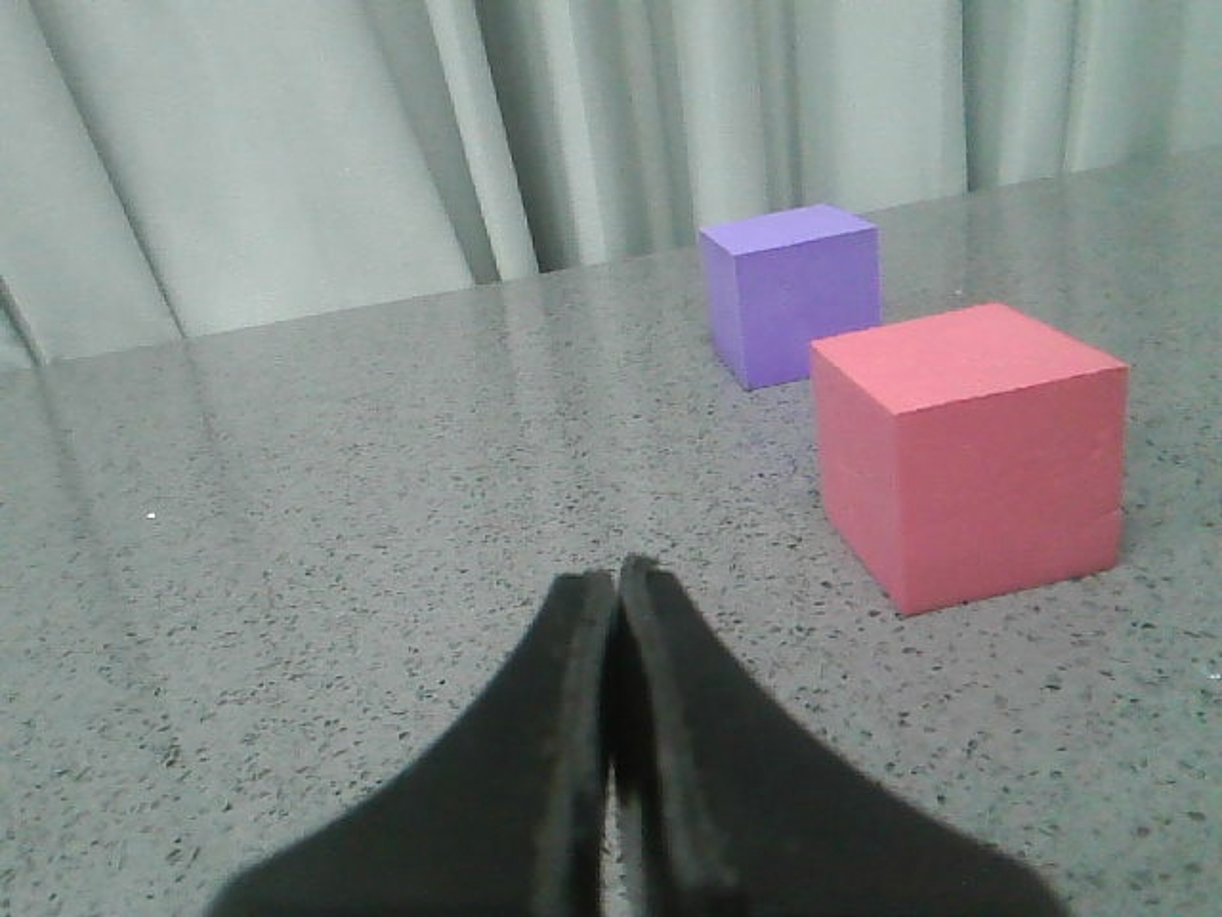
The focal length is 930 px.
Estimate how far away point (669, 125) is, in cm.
64.5
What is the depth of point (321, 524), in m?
0.347
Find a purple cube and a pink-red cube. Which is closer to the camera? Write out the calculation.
Purple cube: pixel (791, 276), depth ~ 38.0 cm
Pink-red cube: pixel (969, 425), depth ~ 22.6 cm
Depths: 22.6 < 38.0
Answer: pink-red cube
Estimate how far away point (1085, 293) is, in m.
0.441
